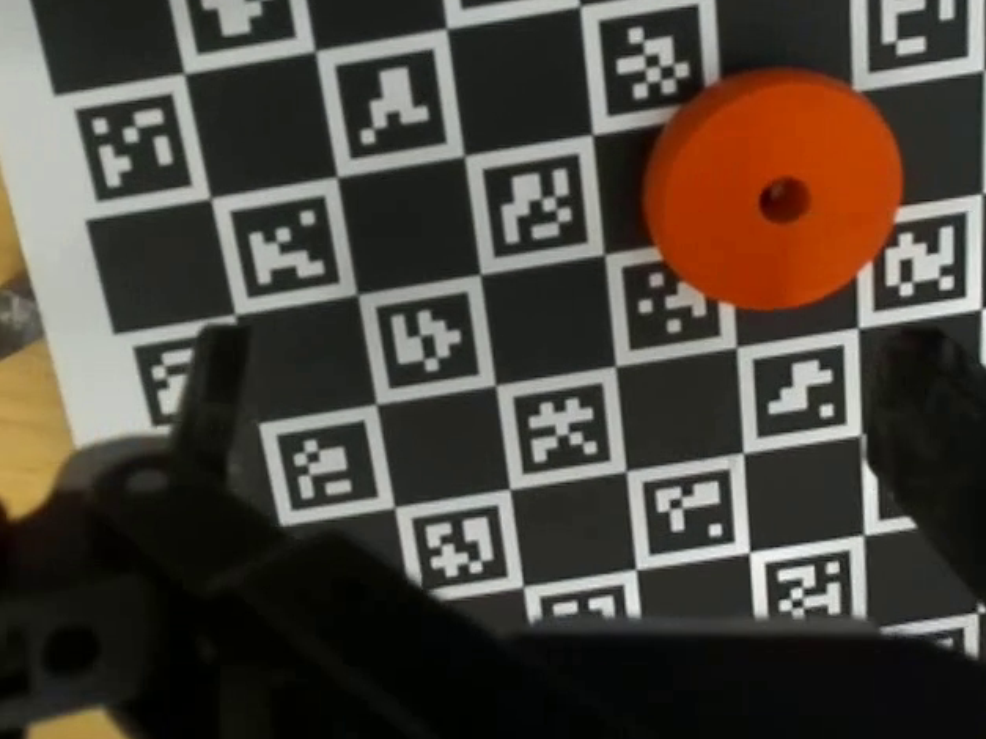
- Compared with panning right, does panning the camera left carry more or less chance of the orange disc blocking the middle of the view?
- less
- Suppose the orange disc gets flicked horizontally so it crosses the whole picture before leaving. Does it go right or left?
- left
